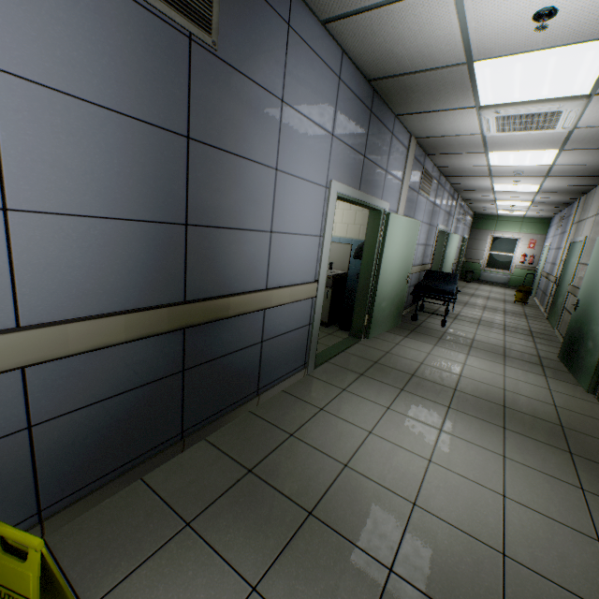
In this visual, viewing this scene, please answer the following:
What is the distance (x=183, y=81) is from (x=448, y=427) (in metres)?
3.38

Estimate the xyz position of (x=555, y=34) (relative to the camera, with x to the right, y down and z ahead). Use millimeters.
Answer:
(1916, -1986, 2242)

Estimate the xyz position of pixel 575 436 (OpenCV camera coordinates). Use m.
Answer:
(2.70, 1.34, 2.93)

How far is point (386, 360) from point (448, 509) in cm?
234

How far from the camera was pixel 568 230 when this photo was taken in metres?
8.35

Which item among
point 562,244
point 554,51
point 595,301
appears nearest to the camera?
point 554,51

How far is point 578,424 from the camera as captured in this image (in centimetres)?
315

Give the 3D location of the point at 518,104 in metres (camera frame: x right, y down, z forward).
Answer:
(2.43, -2.17, 3.33)

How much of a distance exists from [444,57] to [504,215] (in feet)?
46.3

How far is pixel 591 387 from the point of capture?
151 inches

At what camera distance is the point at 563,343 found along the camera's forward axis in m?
4.94

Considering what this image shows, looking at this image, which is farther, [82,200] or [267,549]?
[267,549]

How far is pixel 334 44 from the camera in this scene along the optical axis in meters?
2.65

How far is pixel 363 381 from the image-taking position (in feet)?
11.7

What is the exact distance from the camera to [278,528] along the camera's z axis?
5.63 feet

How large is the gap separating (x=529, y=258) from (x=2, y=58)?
17.2m

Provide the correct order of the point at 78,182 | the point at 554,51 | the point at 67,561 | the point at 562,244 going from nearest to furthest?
1. the point at 78,182
2. the point at 67,561
3. the point at 554,51
4. the point at 562,244

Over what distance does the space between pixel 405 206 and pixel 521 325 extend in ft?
14.9

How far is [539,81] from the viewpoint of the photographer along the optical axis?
2.88m

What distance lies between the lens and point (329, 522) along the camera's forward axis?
1783 mm

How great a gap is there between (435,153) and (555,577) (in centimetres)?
589

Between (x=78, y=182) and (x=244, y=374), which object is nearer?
(x=78, y=182)

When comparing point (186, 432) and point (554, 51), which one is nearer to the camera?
point (186, 432)
